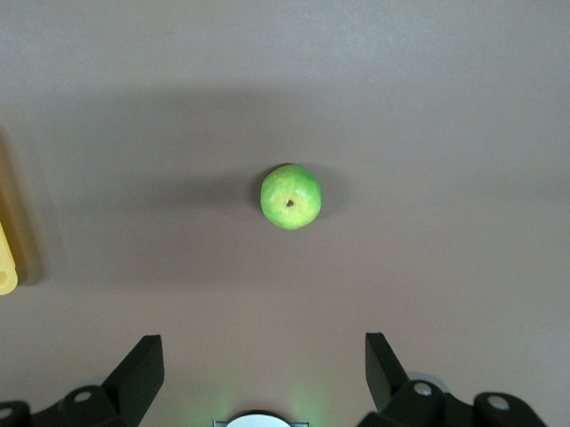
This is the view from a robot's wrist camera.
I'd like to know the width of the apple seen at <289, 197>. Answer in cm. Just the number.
7.5
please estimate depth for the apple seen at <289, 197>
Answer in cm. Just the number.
40.8
